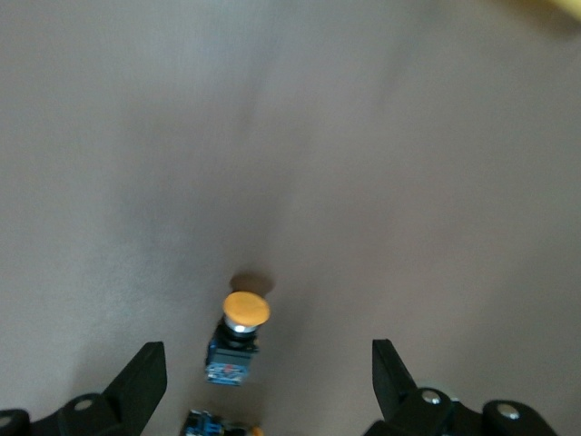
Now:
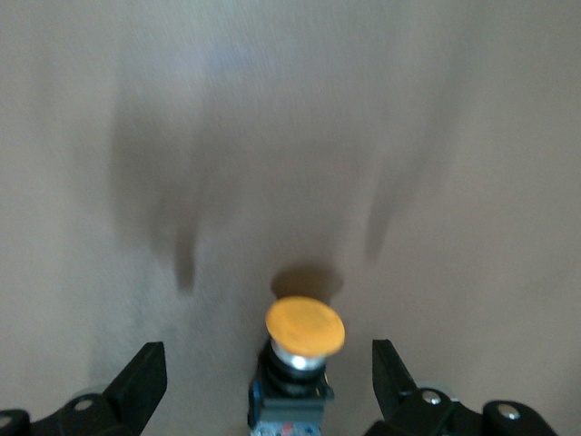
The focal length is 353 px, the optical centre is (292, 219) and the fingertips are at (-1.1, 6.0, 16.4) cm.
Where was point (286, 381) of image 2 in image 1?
[231, 339]
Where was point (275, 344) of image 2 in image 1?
[227, 318]
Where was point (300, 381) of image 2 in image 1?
[239, 340]
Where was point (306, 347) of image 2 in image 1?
[245, 321]
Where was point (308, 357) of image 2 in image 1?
[245, 326]
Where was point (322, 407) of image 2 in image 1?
[251, 357]
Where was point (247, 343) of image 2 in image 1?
[210, 316]
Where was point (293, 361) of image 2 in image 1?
[236, 328]
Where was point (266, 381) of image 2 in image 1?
[219, 339]
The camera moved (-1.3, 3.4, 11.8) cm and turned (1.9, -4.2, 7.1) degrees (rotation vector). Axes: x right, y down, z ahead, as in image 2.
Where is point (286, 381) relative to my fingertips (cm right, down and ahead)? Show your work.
Match in image 1: (231, 339)
Lens distortion: small
Corrected for the turn = (231, 339) rotated by (-1.9, 4.2, -7.1) degrees = (273, 356)
Parallax in y = 356 − 381 = -25 px
Pixels from centre = 356 − 219 = 137 px
Depth = (focal length × move down − pixels from centre × move ahead) / parallax = (353 × 3.4 − 137 × 11.8) / (-25) = (1200.2 − 1616.6) / (-25) = -416.4 / (-25) = 16.7 cm
Right of the camera = (x − centre x) × depth / focal length = (286 − 292) × 16.7 / 353 = -0.3 cm
Down from the camera = (y − centre y) × depth / focal length = (381 − 219) × 16.7 / 353 = 7.7 cm
From the fingertips = (right, down, depth) − fingertips = (-0.3, 7.7, 16.7) − (-1.1, 6.0, 16.4) = (0.8, 1.7, 0.3) cm
Would the fingertips close on that exact spot? no
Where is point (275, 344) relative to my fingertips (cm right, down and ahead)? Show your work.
Match in image 1: (227, 318)
Lens distortion: small
Corrected for the turn = (227, 318) rotated by (-1.9, 4.2, -7.1) degrees = (266, 335)
Parallax in x = 266 − 275 = -9 px, too small to triangulate
Estimated depth ≈ 17.3 cm
Right of the camera = (x − centre x) × depth / focal length = (275 − 292) × 17.3 / 353 = -0.8 cm
Down from the camera = (y − centre y) × depth / focal length = (344 − 219) × 17.3 / 353 = 6.1 cm
From the fingertips = (right, down, depth) − fingertips = (-0.8, 6.1, 17.3) − (-1.1, 6.0, 16.4) = (0.3, 0.1, 0.9) cm
Would the fingertips close on that exact spot? maybe
